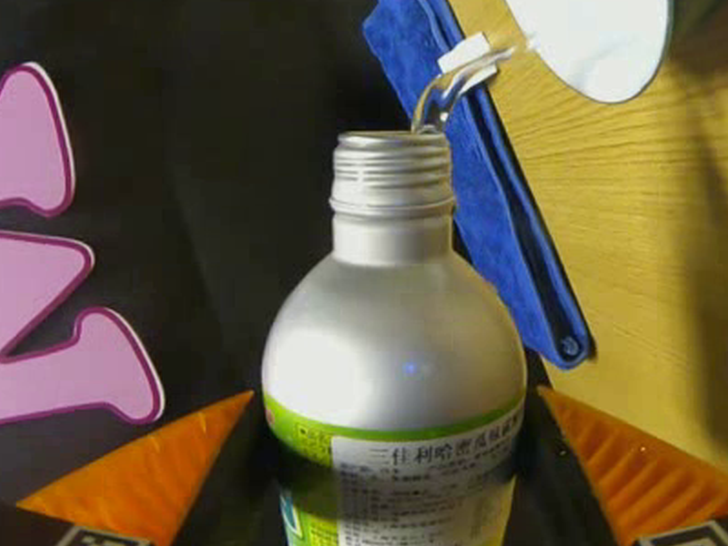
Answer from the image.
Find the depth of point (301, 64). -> approx. 47.2 cm
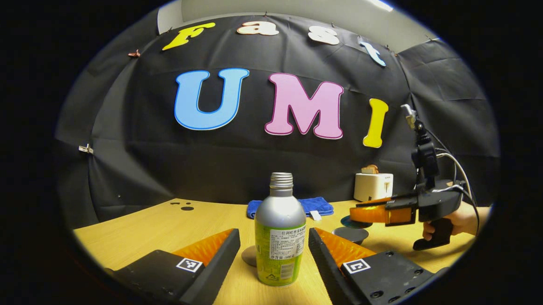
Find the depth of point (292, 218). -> approx. 13.8 cm
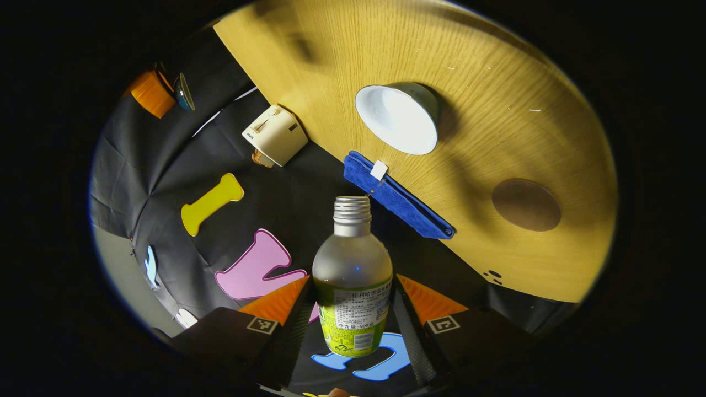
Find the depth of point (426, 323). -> approx. 6.4 cm
